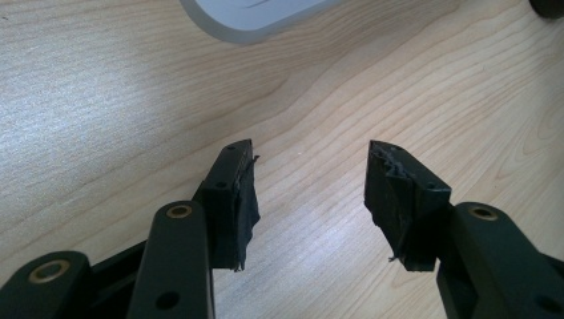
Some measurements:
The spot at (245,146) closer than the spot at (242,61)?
Yes
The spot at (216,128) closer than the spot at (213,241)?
No
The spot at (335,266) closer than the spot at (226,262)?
No
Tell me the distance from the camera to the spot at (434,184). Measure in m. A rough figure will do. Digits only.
0.08
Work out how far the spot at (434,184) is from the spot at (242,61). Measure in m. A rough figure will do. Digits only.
0.09
